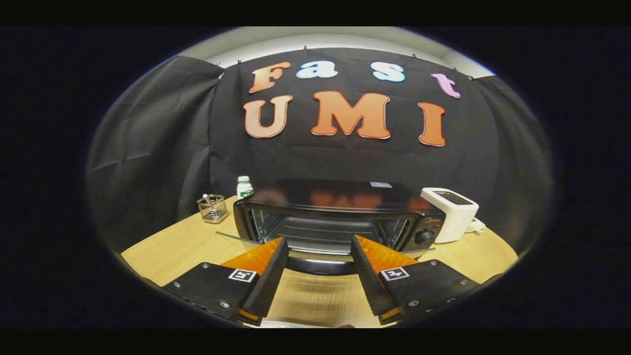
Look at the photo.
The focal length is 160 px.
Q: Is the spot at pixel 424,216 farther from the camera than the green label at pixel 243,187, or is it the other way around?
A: green label at pixel 243,187
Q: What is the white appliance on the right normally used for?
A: Toasting bread
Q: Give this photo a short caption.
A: Gripper facing a toaster oven
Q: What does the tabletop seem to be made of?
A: Light-coloured wood
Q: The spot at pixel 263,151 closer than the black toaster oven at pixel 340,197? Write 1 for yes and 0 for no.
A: 0
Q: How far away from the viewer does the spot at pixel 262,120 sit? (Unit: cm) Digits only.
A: 73.3
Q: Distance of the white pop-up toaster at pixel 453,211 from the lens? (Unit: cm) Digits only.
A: 30.7
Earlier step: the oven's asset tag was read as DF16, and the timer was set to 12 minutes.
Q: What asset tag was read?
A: The asset tag was read as DF16.
